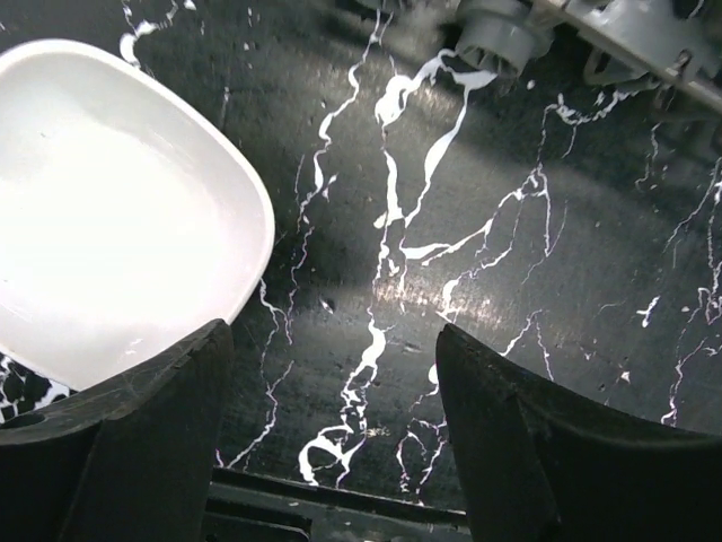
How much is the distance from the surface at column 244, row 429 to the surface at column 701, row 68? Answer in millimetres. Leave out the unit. 219
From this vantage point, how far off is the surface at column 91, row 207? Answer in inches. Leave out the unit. 6.2
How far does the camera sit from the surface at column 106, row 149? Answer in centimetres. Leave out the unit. 15.4
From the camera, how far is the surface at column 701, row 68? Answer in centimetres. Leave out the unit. 13.9
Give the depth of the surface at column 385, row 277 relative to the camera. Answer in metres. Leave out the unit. 0.218
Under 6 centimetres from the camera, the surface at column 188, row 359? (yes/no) no
